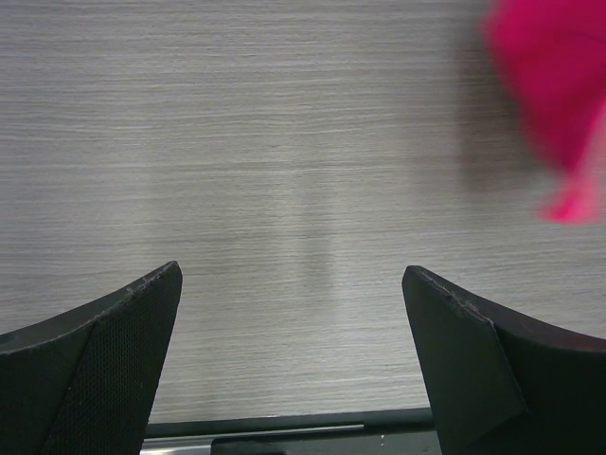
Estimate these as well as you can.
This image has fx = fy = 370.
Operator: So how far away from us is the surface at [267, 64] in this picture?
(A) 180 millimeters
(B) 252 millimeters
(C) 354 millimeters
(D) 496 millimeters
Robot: (C) 354 millimeters
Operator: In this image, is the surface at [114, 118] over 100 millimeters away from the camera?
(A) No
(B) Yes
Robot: (B) Yes
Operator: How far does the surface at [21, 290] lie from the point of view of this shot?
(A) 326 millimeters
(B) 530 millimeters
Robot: (A) 326 millimeters
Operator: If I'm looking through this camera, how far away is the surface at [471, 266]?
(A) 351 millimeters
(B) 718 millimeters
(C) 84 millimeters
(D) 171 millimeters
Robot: (A) 351 millimeters
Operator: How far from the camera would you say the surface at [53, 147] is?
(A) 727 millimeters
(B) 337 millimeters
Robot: (B) 337 millimeters
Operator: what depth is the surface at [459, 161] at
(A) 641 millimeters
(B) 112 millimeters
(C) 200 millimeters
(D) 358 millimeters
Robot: (D) 358 millimeters
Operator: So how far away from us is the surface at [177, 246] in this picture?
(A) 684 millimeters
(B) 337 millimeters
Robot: (B) 337 millimeters
